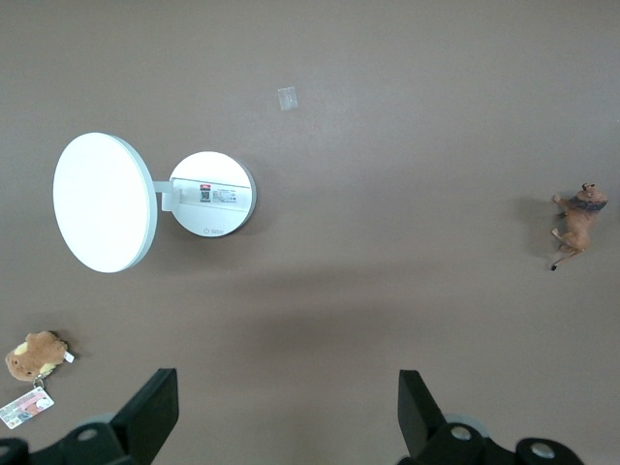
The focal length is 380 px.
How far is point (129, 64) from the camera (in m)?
0.52
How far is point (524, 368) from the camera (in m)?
0.58
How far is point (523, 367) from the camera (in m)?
0.58
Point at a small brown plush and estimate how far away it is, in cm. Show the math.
Pixel: (35, 357)
Opposite edges: (22, 343), (51, 371)
Apparent span = √((51 - 22)² + (371 - 343)²) = 40 px
Physical span ≈ 5.8 cm
Depth = focal length × physical span / apparent span = 380 × 5.8 / 40 = 55.1 cm
